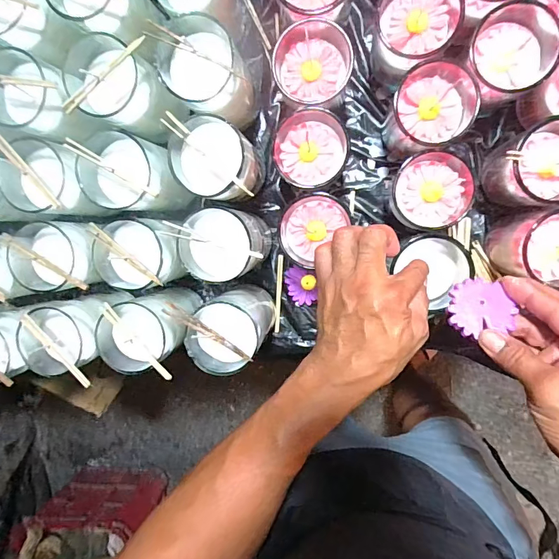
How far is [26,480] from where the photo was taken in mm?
1317

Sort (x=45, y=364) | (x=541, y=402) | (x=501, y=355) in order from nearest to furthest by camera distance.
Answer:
(x=541, y=402) → (x=501, y=355) → (x=45, y=364)

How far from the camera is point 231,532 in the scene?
11.97 inches

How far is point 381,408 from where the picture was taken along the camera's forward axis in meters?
1.215

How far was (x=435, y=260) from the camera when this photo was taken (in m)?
0.388

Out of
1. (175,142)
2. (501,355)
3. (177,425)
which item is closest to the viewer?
(501,355)

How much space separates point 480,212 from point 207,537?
0.403 meters

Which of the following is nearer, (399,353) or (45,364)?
(399,353)

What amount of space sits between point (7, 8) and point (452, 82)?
412 mm

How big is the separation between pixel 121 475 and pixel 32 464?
30.6 centimetres

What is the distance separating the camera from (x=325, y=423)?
0.321 m

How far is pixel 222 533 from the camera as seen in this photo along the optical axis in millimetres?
300

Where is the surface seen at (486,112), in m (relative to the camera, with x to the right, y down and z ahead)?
(0.215, -0.174, 0.416)

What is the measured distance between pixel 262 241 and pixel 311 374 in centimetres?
19.0

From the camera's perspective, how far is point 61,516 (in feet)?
3.690

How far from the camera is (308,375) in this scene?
326 mm

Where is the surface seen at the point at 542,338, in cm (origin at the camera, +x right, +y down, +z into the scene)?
(21.0, 4.7, 31.9)

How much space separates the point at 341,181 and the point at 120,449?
4.052 feet

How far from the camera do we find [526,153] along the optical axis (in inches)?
14.22

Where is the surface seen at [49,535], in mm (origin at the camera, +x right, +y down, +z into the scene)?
(-617, 685, 1071)

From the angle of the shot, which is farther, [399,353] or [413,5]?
[413,5]

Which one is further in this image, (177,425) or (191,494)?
(177,425)

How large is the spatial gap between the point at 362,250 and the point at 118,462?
4.297ft
